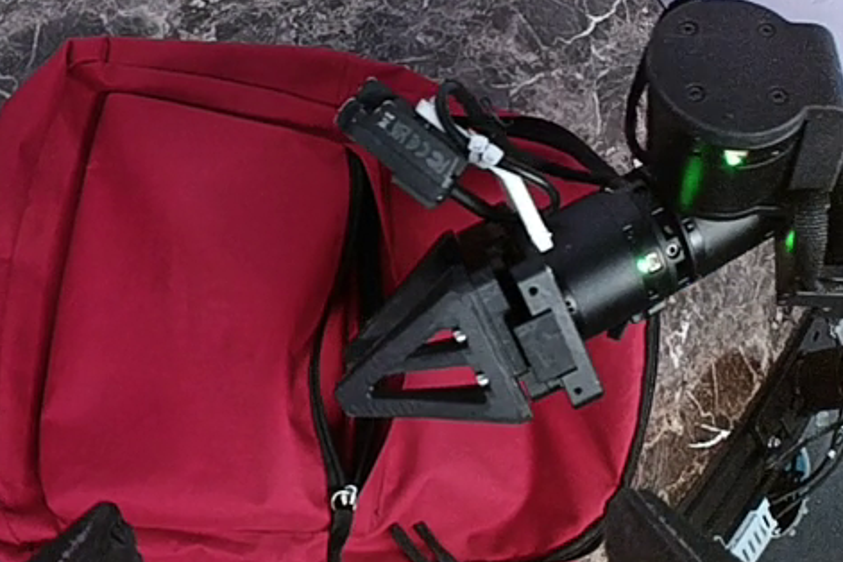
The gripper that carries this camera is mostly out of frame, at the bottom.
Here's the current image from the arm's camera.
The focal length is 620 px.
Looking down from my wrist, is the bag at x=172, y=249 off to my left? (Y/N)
Y
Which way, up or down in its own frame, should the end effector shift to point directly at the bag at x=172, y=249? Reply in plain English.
You'd move down.
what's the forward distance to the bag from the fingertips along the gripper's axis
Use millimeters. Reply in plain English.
The bag is 206 mm ahead.
